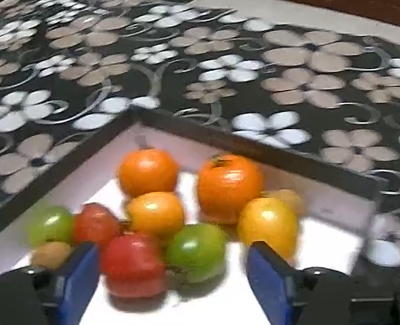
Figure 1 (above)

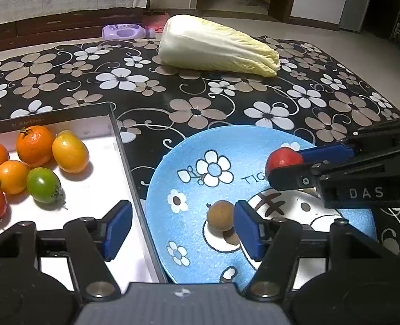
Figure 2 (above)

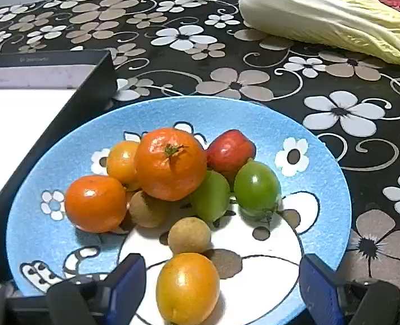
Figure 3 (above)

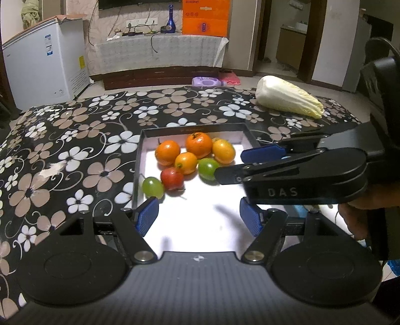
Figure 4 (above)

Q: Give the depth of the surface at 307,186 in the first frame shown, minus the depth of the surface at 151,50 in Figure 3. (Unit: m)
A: -0.208 m
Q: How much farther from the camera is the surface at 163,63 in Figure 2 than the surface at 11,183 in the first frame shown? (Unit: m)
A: 0.137 m
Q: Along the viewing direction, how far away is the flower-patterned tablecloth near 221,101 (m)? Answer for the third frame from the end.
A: 0.386 m
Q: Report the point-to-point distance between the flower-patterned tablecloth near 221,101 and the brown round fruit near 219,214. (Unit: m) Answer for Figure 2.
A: 0.208 m
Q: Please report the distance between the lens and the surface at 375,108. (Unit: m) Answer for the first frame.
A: 0.354 m
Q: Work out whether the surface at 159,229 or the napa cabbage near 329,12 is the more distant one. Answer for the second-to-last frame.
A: The napa cabbage near 329,12
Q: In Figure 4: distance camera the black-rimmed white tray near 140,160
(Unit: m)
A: 0.251 m
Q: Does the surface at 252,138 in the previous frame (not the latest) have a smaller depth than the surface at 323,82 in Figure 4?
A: Yes
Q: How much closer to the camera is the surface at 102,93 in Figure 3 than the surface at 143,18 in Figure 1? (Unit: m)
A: 0.166 m
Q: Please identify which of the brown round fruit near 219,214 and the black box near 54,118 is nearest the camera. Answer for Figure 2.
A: The brown round fruit
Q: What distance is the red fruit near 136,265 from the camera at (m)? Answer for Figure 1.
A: 0.209 m
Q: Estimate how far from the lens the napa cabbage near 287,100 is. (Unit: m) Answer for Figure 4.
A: 0.419 m
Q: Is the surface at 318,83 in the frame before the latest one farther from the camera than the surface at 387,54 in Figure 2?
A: No
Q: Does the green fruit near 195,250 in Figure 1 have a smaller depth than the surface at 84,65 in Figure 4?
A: Yes
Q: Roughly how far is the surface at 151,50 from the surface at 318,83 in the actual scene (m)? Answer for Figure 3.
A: 0.191 m
